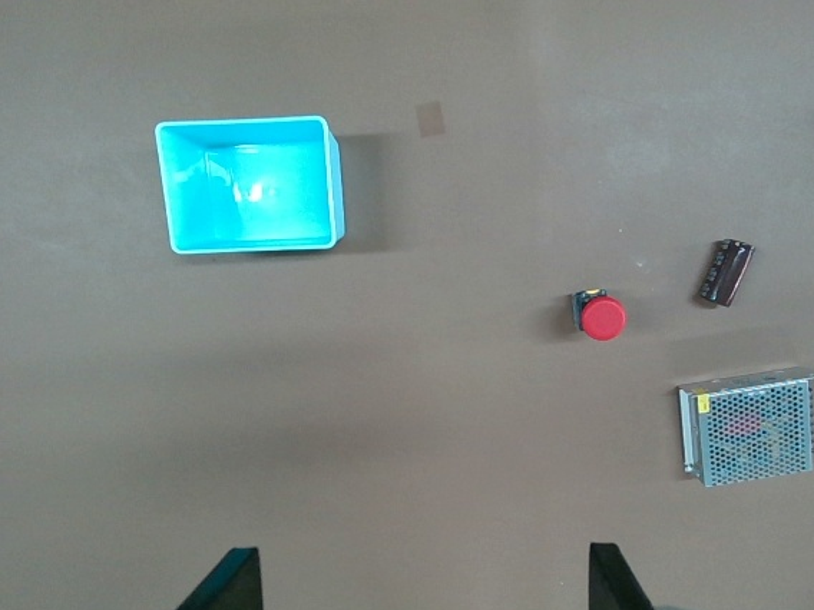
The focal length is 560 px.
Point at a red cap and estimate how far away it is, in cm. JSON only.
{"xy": [604, 320], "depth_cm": 48.5}
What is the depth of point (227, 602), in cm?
12.9
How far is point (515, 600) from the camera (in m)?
0.62
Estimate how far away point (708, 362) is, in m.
0.57
